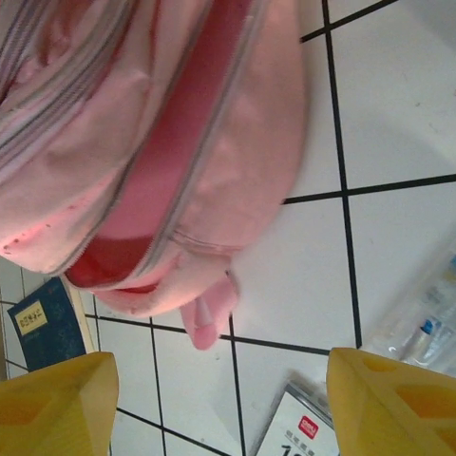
How far forward is the bag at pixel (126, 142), measured from the fingertips along where the gripper points?
4.7 inches

To get the tool pointing straight at the bag, which way do I go and by how much?
left by 1.8 inches, then up by 1.1 inches

